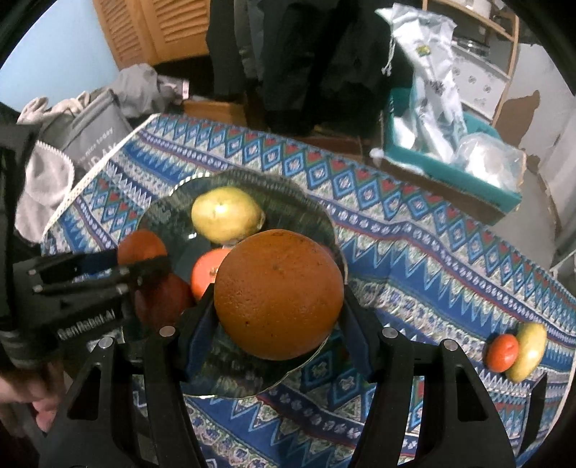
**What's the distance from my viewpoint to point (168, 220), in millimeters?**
I'd say 266 mm.

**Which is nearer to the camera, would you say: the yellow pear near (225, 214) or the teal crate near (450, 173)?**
The yellow pear is closest.

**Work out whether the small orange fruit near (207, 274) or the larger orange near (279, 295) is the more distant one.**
The small orange fruit, by depth.

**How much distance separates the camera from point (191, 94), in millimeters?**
It's roughly 773 mm from the lens.

